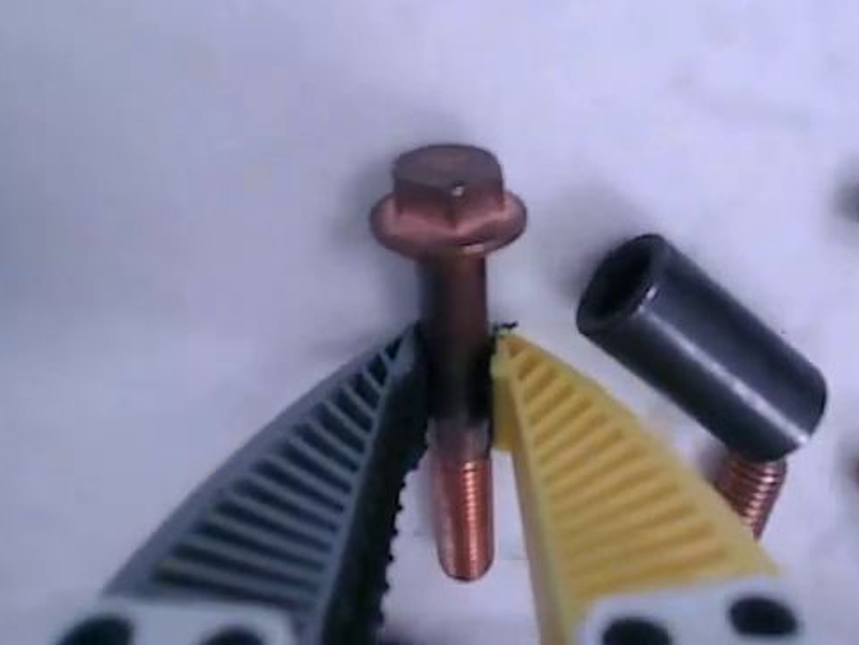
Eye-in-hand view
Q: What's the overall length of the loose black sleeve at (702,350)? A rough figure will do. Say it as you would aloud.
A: Four centimetres
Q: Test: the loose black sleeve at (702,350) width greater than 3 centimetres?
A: No
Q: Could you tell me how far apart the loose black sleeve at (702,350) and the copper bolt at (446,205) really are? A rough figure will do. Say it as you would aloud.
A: Four centimetres
